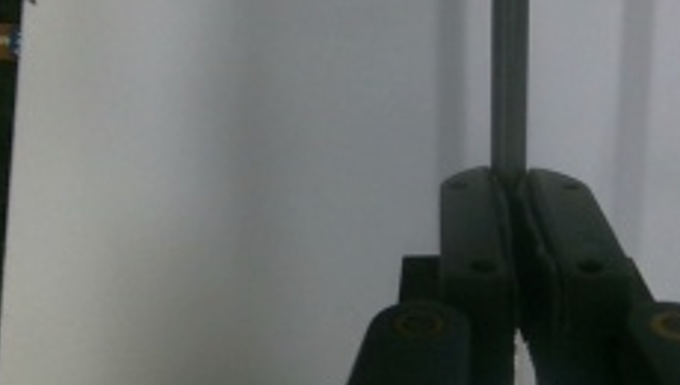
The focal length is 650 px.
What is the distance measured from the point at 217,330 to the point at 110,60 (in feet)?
0.230

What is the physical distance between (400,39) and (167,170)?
6.5cm

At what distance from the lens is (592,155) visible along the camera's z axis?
0.140m

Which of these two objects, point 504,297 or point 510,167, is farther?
point 510,167

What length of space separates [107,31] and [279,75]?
44mm

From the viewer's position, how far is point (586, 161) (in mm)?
140

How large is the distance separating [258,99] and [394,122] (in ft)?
0.109

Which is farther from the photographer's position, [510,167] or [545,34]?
[545,34]

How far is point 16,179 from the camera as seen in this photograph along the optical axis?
17.3 centimetres

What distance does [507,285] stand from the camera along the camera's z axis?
0.074 m

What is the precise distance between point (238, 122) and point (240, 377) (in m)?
0.062

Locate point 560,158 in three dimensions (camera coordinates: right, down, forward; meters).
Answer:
(0.051, -0.008, 0.142)

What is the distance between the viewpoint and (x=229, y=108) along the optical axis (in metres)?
0.160

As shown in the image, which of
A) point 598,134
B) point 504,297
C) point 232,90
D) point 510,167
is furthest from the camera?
point 232,90

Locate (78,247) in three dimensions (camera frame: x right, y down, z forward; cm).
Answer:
(-6.3, 1.3, 17.1)

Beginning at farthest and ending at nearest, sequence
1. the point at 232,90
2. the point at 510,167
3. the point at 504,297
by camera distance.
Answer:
the point at 232,90
the point at 510,167
the point at 504,297

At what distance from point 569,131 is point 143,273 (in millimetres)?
108

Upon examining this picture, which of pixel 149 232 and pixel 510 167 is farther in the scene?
pixel 149 232

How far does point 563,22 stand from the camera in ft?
0.458

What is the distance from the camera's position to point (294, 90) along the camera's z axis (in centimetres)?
15.6

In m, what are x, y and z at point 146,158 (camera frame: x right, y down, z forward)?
(-0.046, -0.008, 0.166)

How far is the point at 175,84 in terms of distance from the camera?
0.534 ft

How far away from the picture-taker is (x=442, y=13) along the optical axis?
146mm
